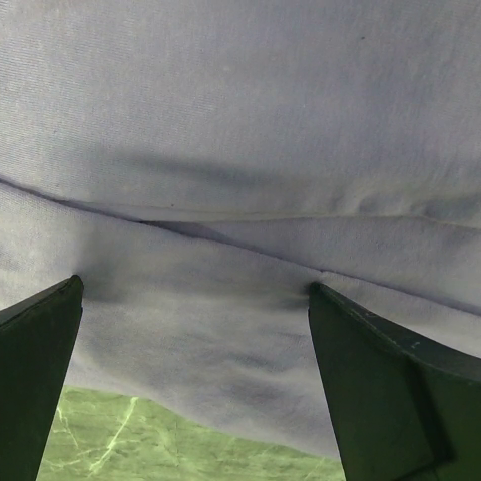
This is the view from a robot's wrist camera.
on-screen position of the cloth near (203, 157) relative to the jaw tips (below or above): above
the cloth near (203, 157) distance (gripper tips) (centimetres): 5
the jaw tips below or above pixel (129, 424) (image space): above
